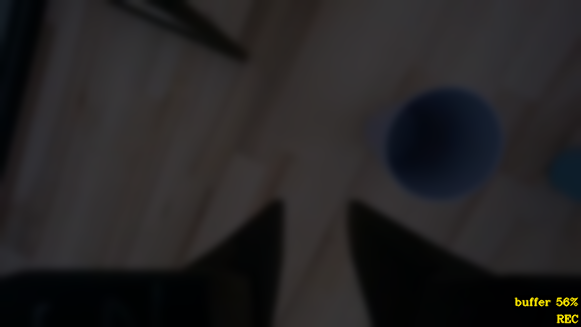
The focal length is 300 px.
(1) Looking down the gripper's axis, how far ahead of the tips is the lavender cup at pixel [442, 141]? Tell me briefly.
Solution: About 6.2 inches, forward only.
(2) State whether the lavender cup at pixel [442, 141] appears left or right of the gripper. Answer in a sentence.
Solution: That's right.
